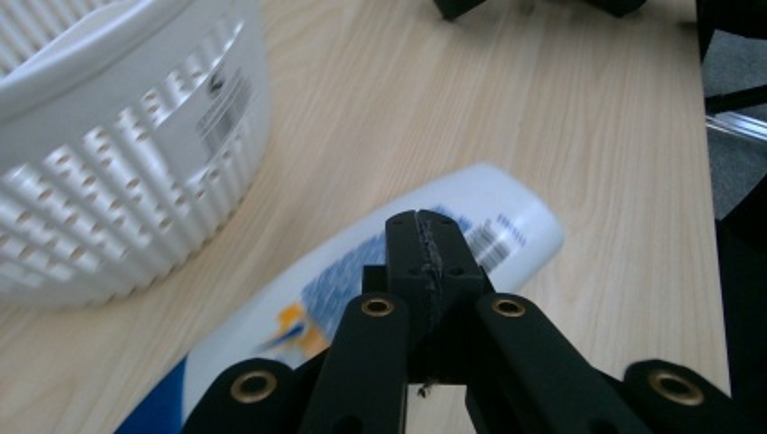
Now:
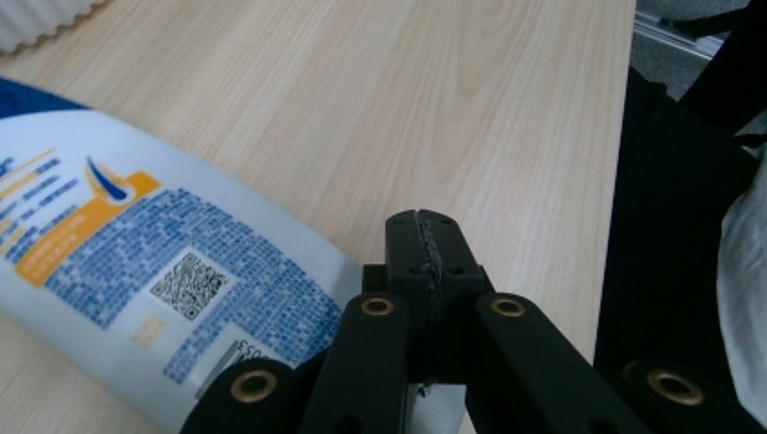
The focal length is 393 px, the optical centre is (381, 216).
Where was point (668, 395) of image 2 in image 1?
on the gripper
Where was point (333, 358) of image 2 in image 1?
on the gripper
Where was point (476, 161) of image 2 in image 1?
hidden
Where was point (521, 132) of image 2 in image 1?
[627, 341]
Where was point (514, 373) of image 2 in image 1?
on the gripper
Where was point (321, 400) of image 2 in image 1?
on the gripper
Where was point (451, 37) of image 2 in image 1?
hidden
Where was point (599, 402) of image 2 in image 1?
on the gripper
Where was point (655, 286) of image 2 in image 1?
out of view
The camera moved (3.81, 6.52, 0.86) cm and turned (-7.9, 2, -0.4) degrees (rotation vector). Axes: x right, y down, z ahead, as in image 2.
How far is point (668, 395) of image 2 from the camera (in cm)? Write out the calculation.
Same point in image 1: it moves with the camera, so can't triangulate
Depth ≈ 5.4 cm
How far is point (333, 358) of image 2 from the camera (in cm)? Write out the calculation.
Same point in image 1: it moves with the camera, so can't triangulate
Depth ≈ 5.8 cm
